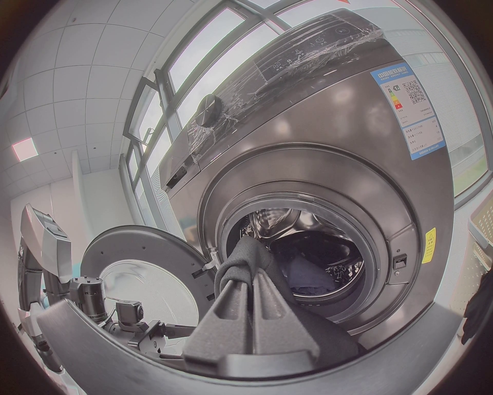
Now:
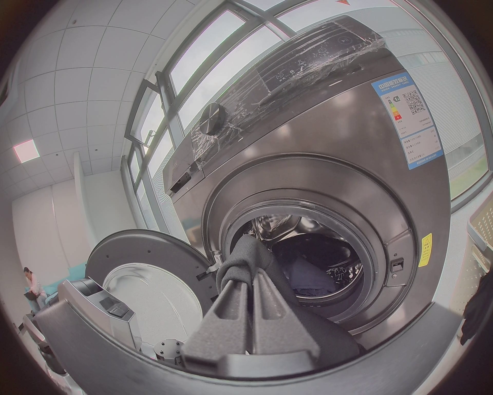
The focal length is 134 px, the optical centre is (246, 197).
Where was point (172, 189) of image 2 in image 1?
[168, 184]
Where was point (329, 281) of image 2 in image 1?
[328, 280]
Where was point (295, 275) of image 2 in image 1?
[294, 274]
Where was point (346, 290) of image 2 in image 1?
[346, 289]
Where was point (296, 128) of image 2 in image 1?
[294, 118]
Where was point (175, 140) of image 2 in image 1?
[173, 137]
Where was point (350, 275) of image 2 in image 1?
[350, 274]
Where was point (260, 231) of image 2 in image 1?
[258, 228]
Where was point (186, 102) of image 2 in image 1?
[185, 100]
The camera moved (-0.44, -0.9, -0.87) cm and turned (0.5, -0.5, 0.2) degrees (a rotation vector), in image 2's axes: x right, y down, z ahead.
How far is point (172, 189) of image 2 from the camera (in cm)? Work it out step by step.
Same point in image 1: (168, 184)
Lens distortion: too large to triangulate
Estimated depth ≈ 35.8 cm
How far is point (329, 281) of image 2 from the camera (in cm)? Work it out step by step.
Same point in image 1: (328, 280)
Lens distortion: too large to triangulate
Estimated depth ≈ 32.2 cm
